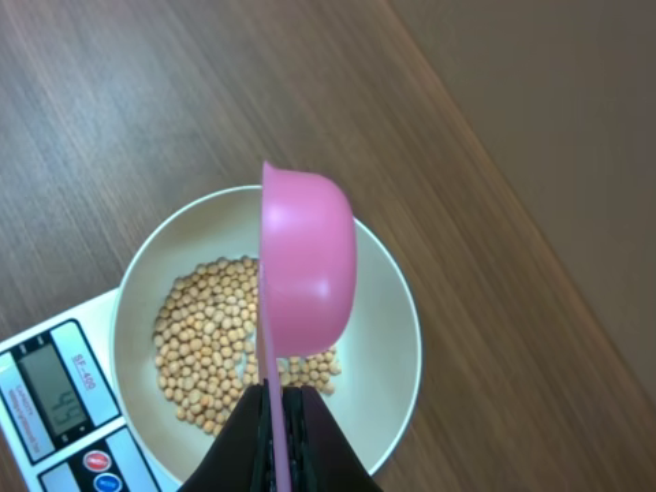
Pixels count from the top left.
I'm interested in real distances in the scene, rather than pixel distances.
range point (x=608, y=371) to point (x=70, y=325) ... 0.483 m
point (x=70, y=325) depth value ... 0.259 m
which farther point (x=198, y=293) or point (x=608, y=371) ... Point (x=608, y=371)
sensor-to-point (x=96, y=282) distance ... 0.293 m
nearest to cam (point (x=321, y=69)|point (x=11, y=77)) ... Point (x=11, y=77)
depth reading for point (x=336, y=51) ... 0.453 m
